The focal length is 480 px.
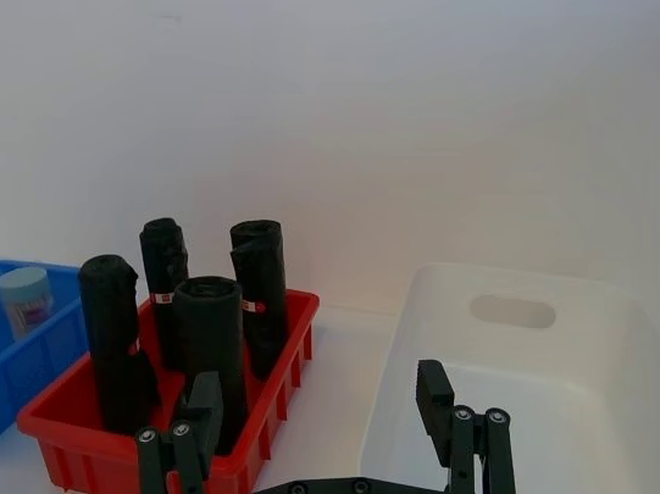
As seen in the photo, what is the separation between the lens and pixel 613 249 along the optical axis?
517 mm

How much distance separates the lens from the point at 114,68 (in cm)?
57.3

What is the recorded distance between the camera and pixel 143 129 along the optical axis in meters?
0.598

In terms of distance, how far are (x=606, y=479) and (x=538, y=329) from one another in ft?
0.457

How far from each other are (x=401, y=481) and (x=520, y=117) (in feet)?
1.169

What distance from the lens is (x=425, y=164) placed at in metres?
0.529

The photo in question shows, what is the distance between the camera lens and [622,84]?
1.481 feet

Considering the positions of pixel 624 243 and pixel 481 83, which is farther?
pixel 624 243

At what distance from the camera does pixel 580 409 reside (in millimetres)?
449

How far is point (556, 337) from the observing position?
47.5cm

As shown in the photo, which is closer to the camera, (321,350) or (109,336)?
(109,336)

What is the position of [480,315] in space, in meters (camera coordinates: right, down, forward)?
(0.150, 0.068, 0.492)

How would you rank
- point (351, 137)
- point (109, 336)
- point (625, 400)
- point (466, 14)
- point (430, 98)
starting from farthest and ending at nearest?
point (351, 137)
point (430, 98)
point (466, 14)
point (625, 400)
point (109, 336)

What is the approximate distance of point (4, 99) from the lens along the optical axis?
2.059ft

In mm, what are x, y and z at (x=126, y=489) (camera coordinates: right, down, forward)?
(-152, 181, 355)

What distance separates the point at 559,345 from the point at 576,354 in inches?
0.64

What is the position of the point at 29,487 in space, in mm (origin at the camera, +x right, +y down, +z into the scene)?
(-239, 191, 375)

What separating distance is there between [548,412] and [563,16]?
0.364 m

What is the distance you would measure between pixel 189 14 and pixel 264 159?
182 mm

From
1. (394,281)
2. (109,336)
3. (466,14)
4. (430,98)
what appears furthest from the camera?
(394,281)

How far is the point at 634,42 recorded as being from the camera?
17.12 inches

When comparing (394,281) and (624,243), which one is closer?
(624,243)

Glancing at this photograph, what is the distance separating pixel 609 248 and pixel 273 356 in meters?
0.368
